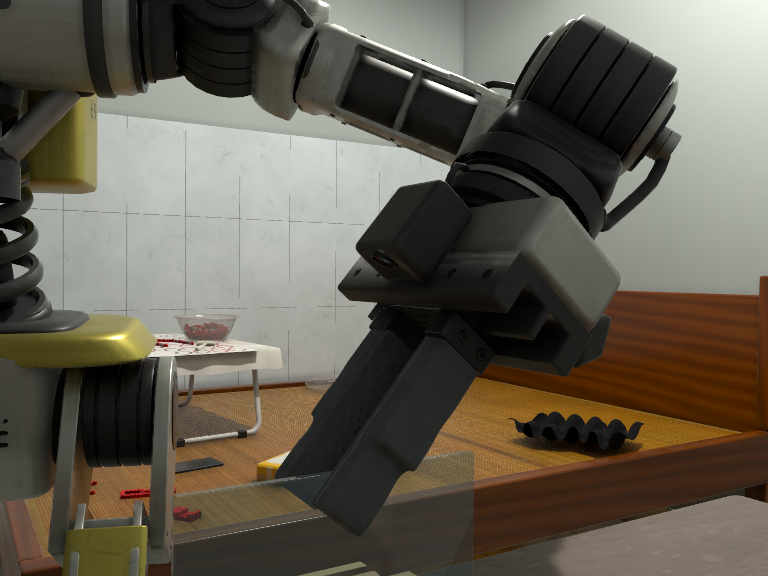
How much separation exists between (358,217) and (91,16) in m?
2.68

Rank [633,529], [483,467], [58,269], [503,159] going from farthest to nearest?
[58,269], [483,467], [633,529], [503,159]

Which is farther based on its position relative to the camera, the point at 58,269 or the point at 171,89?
the point at 171,89

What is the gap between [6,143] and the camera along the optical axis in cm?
61.2

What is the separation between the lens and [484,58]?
3.40m

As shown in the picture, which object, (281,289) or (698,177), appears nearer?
(698,177)

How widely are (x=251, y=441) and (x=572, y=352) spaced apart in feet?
6.27

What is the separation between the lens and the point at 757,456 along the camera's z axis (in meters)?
2.12

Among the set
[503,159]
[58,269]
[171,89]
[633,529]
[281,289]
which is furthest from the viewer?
[281,289]

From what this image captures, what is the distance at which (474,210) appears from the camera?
287 millimetres

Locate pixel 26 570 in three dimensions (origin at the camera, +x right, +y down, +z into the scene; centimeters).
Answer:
(-55.7, 44.0, 112.4)

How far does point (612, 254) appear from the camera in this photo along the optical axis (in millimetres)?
2746

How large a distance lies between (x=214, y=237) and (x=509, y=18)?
163.9cm

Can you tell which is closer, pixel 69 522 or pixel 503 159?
pixel 503 159

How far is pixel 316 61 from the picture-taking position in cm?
60.5

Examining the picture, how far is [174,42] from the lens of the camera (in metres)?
0.63

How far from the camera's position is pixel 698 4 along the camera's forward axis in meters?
2.43

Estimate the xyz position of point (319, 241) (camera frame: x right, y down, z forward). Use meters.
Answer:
(-0.281, -0.202, 3.140)

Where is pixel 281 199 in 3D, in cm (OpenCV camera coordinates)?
(-43.2, -37.3, 304.3)

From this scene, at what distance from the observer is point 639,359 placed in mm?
2586

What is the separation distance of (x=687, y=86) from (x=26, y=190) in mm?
2331

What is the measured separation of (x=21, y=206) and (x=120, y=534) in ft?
1.02
